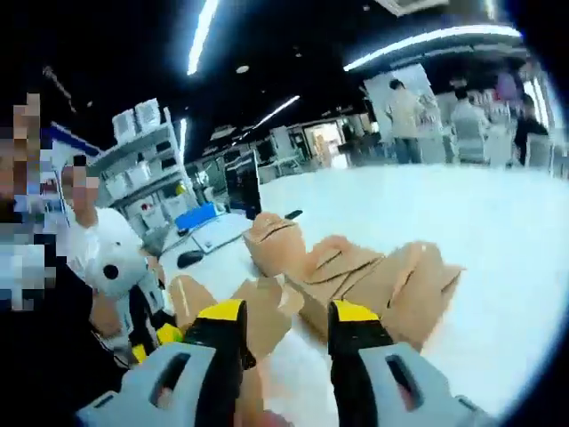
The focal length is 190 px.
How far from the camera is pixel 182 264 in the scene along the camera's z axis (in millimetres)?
407

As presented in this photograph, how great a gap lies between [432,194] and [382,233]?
22.2cm

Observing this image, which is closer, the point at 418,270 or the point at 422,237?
the point at 418,270

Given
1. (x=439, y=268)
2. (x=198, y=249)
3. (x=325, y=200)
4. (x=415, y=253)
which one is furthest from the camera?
(x=325, y=200)

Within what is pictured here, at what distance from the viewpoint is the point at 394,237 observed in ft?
0.95

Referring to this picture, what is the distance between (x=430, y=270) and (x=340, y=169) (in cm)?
78.2

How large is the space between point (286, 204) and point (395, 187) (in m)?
0.34

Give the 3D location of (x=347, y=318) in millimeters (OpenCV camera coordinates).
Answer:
(30, 53, 80)

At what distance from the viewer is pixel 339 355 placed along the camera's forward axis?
0.06m

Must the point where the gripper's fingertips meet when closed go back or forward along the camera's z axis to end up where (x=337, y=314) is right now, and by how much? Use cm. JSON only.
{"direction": "back", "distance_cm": 4.2}

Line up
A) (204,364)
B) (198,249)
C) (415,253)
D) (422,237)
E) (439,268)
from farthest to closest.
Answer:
(198,249)
(422,237)
(415,253)
(439,268)
(204,364)

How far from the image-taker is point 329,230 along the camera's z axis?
1.240 ft

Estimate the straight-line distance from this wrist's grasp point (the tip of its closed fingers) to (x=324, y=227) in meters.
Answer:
0.28

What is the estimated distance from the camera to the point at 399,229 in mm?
306

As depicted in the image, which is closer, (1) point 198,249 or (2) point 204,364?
(2) point 204,364

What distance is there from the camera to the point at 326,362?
0.14 metres

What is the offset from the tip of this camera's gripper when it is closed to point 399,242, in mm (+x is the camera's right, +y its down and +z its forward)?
(178, -7, 146)

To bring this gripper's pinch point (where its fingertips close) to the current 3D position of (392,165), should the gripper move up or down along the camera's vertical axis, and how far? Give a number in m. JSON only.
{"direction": "up", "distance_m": 0.257}

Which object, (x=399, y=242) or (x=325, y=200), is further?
(x=325, y=200)

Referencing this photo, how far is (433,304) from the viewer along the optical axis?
91 millimetres

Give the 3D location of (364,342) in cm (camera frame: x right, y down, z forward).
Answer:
(3.2, 5.5, 6.1)

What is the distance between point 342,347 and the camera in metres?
0.06

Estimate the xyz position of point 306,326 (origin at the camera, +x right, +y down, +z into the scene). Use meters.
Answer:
(0.021, 0.133, 0.192)

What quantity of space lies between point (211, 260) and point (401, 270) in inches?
14.97

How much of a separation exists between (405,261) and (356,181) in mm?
528

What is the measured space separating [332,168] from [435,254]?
81.7 centimetres

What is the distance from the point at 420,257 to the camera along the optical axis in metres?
0.12
